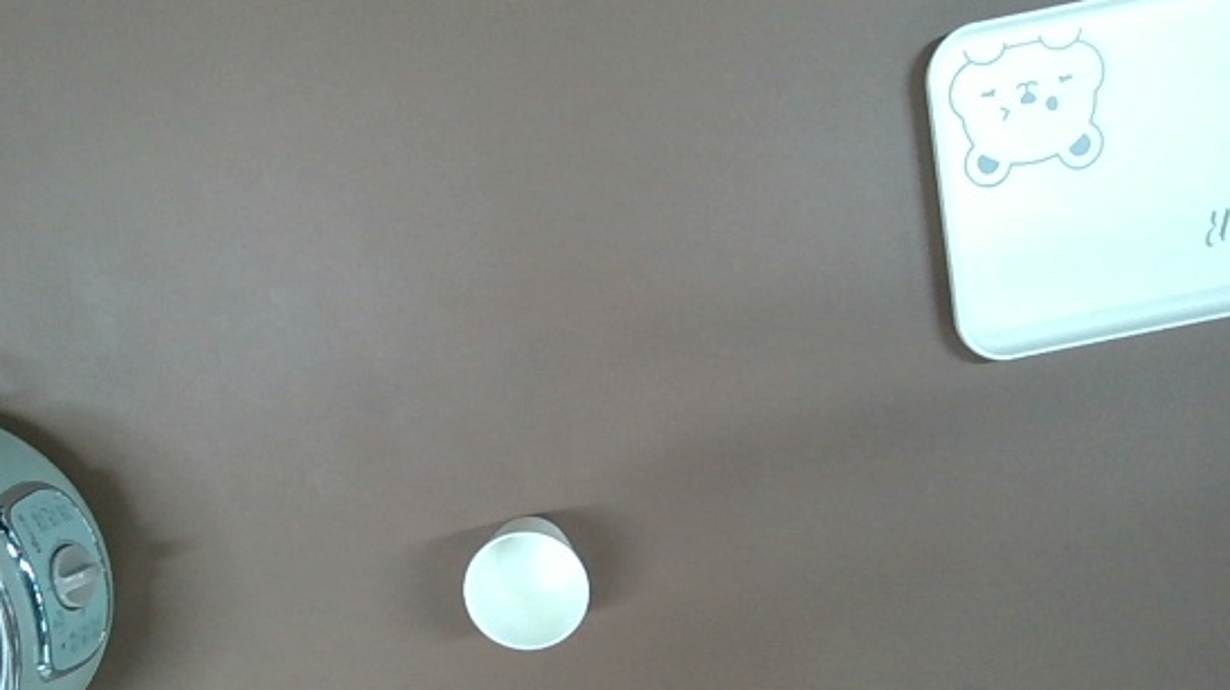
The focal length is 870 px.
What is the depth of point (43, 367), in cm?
60.2
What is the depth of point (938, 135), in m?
0.58
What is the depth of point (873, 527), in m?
0.62
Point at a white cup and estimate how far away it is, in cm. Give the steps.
Location: (527, 583)
Opposite edges: (484, 545), (572, 632)
Apparent span = sqrt((572 - 484)^2 + (632 - 545)^2) = 124 px
True span ≈ 7.8 cm
Depth = focal length * true span / apparent span = 870 * 7.8 / 124 = 54.7 cm
